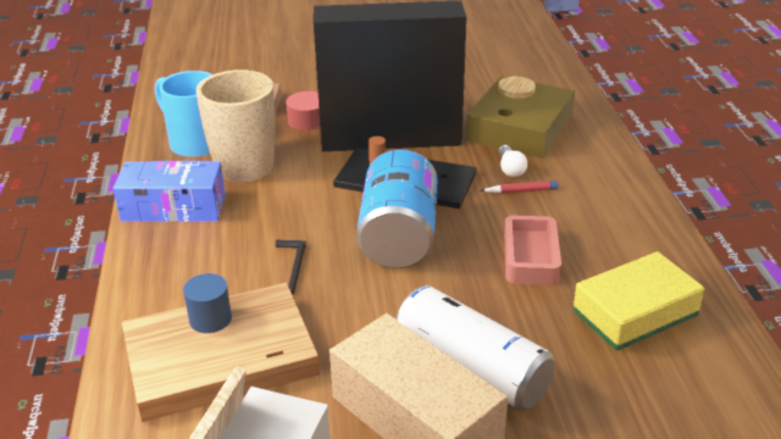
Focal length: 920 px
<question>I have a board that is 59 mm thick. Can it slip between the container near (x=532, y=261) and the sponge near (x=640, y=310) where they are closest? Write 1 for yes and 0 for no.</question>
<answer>0</answer>
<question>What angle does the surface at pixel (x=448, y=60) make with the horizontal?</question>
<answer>90 deg</answer>
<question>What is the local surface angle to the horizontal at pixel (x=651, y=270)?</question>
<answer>0 deg</answer>
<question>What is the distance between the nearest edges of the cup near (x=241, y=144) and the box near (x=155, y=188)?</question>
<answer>20 mm</answer>
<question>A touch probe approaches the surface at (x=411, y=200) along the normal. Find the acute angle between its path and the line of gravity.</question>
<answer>25 deg</answer>
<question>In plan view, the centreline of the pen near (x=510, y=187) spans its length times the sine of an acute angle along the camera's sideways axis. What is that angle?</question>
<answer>84 deg</answer>
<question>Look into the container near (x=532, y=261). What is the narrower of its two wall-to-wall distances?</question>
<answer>38 mm</answer>
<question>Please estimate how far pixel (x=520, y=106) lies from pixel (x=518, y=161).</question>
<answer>107 mm</answer>
